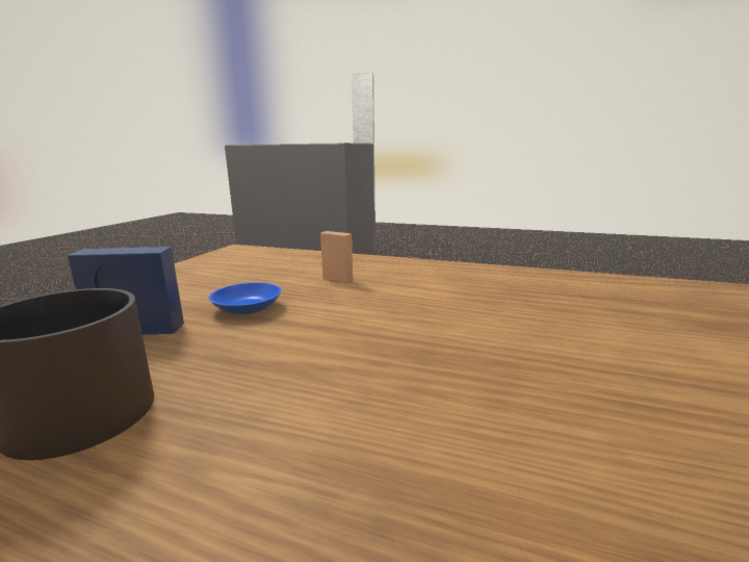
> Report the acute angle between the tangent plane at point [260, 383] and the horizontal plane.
Roughly 0°
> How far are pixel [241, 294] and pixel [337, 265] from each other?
Roughly 13.0 centimeters
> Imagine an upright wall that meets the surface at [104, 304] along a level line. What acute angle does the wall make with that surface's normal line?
Roughly 90°
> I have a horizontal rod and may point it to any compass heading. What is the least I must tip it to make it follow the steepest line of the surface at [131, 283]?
Roughly 90°
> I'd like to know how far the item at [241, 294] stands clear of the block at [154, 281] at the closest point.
Roughly 2.9 centimeters
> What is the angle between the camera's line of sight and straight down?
Roughly 72°
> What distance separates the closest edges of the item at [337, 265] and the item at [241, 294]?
Roughly 9.1 centimeters
